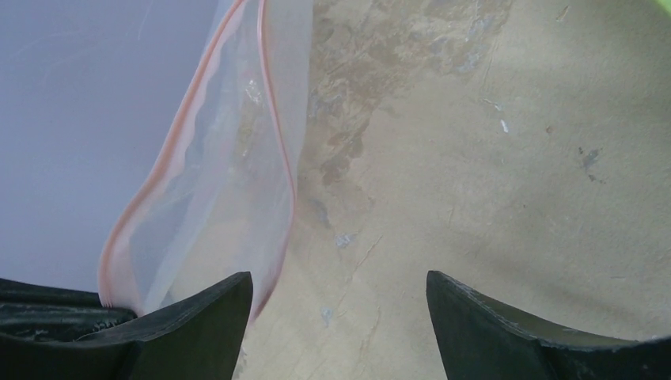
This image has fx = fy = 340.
i need the depth for the spot at pixel 306,339
Measure in cm.
Answer:
That's 33 cm.
i need the depth for the spot at pixel 96,19
Measure in cm.
Answer:
That's 41 cm.
i need the depth for the spot at pixel 416,231
Measure in cm.
Answer:
That's 26 cm.
i need the depth for the spot at pixel 631,218
Measure in cm.
Answer:
That's 17 cm.
